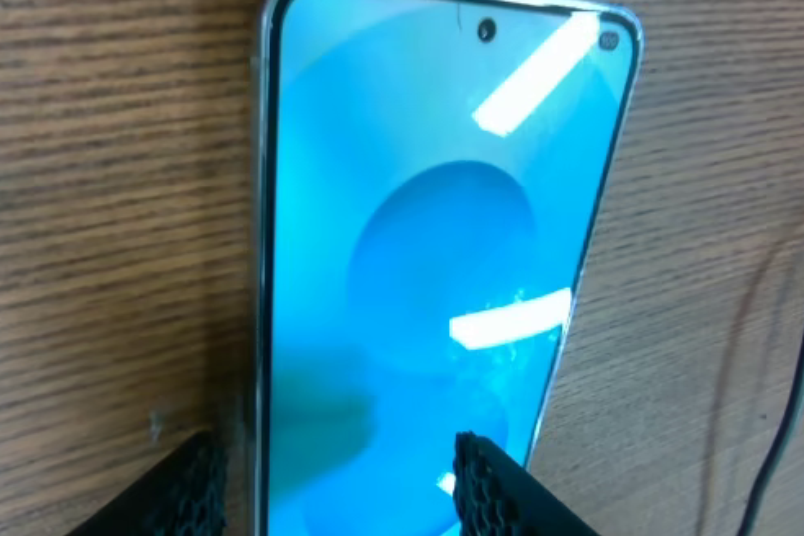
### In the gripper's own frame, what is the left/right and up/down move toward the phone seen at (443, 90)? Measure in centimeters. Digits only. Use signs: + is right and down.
(1.6, -6.1)

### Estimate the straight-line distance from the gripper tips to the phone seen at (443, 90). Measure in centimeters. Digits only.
6.6

